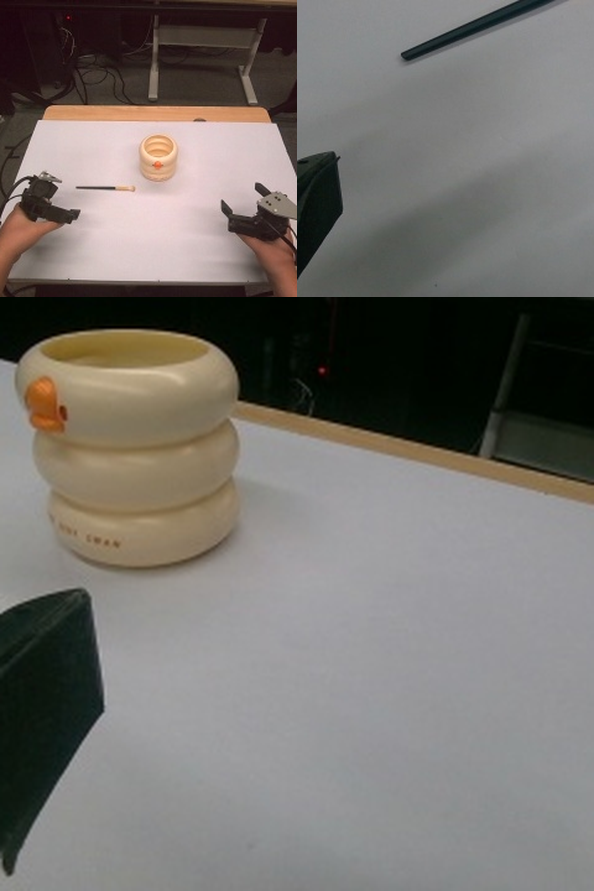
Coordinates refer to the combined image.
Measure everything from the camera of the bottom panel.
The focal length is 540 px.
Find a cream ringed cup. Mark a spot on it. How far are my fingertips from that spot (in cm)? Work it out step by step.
Where the fingertips would meet: at (360, 624), depth ≈ 11.2 cm
Cream ringed cup: at (129, 444), depth ≈ 23.4 cm
Ahead = object depth - fingertip depth = 23.4 - 11.2 = 12.2 cm
Right of the fingertips ≈ -9.1 cm
Down from the fingertips ≈ -7.2 cm
Distance = sqrt(ahead^2 + right^2 + down^2) = sqrt(12.2^2 + (-9.1)^2 + (-7.2)^2) = 16.8 cm
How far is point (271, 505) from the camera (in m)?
0.347
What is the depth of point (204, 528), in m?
0.275
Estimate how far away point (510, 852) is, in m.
0.170
